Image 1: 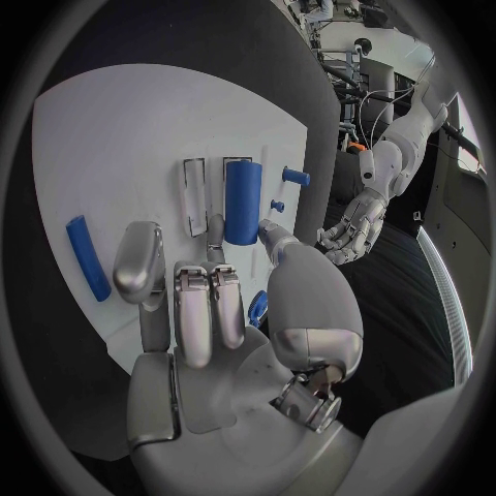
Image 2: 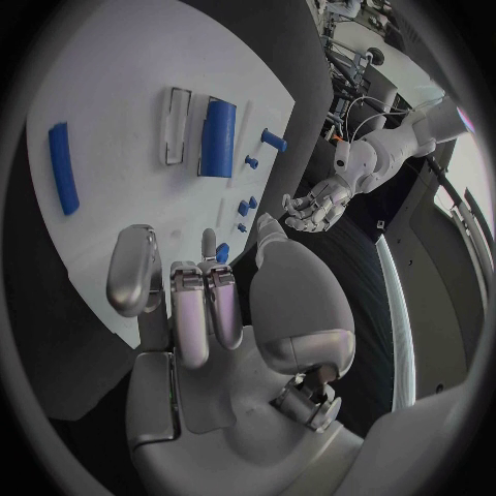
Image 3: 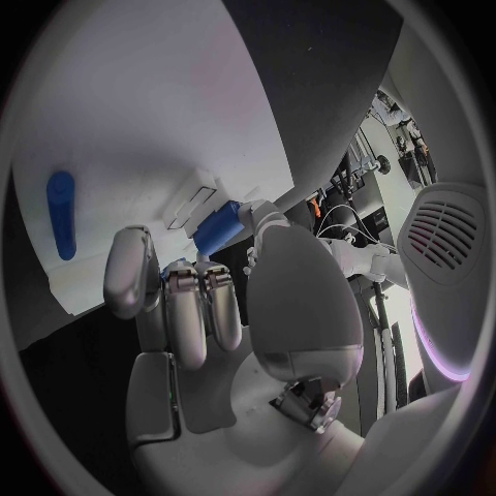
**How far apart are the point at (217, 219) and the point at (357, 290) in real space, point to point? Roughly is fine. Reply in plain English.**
They're about 270 cm apart.

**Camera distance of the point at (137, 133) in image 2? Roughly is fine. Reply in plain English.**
Maybe 8 cm.

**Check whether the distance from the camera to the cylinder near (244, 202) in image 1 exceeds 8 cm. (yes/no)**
yes

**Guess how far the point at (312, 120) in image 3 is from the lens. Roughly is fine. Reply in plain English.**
About 12 cm.

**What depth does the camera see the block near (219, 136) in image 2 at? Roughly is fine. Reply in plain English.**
Looks like 11 cm.

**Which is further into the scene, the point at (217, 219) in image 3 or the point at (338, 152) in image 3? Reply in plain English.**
My answer is the point at (338, 152) in image 3.

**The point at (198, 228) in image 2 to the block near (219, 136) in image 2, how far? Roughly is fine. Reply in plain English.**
I'd say 13 cm.

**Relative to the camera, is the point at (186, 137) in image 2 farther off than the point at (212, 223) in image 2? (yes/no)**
no

